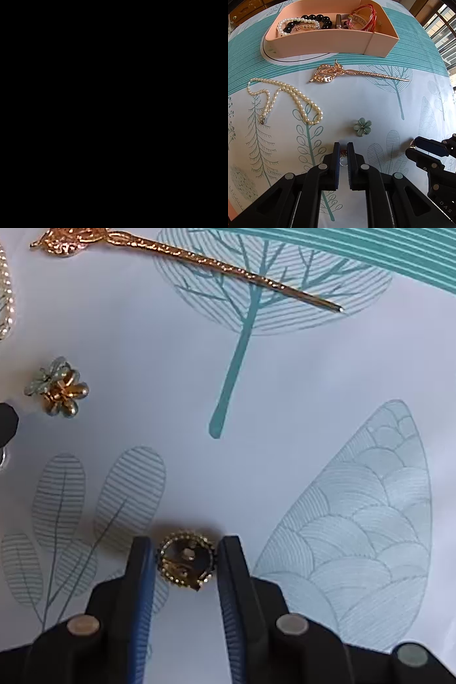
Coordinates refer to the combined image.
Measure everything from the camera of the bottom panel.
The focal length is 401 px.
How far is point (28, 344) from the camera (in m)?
0.17
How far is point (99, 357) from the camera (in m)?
0.16
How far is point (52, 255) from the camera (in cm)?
17.7
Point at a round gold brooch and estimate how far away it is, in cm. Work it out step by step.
Pixel: (184, 560)
Edges: (180, 587), (192, 532)
Span in the image = √((192 − 180)² + (587 − 532)²) = 56 px
Physical span ≈ 1.9 cm
Distance = focal length × physical span ÷ span in the image = 401 × 1.9 ÷ 56 = 13.6 cm
